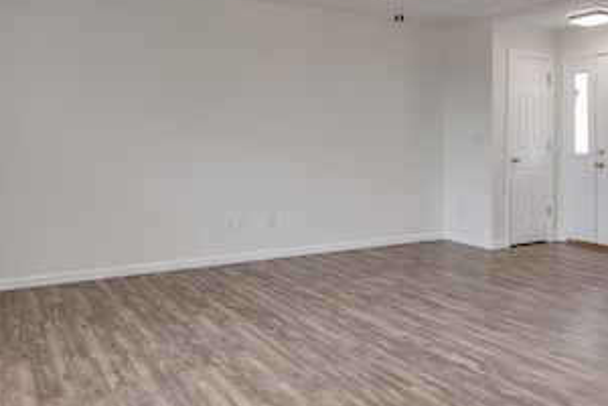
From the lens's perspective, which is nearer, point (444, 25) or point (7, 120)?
point (7, 120)

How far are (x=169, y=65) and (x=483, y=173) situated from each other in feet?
11.8

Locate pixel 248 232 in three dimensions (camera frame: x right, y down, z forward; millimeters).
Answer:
(-551, 269, 5973)

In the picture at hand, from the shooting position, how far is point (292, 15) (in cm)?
594

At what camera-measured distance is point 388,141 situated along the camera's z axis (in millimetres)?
6734

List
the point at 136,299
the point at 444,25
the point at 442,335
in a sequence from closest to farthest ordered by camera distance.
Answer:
the point at 442,335, the point at 136,299, the point at 444,25

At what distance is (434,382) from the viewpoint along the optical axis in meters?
3.13

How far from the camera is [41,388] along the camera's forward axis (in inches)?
122

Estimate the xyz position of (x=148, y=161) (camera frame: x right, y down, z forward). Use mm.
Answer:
(-1405, -397, 5388)

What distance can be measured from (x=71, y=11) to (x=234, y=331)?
120 inches

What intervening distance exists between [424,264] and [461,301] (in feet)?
4.14

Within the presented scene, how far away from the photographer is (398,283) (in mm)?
5155

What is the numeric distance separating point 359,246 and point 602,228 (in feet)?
9.14

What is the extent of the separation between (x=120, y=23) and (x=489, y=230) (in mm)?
4396

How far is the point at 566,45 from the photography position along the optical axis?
682 cm

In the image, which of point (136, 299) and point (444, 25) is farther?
point (444, 25)

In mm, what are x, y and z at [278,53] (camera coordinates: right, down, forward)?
(-257, -1541, 5917)

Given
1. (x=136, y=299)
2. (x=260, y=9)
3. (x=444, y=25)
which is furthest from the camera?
(x=444, y=25)

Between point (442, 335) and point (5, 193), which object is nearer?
point (442, 335)

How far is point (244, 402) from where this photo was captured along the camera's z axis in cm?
294

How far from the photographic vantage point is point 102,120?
202 inches

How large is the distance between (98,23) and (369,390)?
3827 millimetres

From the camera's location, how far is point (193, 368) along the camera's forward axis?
3351 mm
